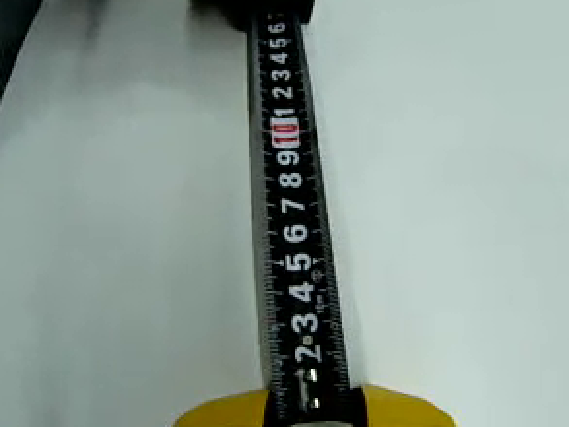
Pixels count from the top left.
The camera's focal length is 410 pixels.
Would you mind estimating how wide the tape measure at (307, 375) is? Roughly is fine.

2 centimeters

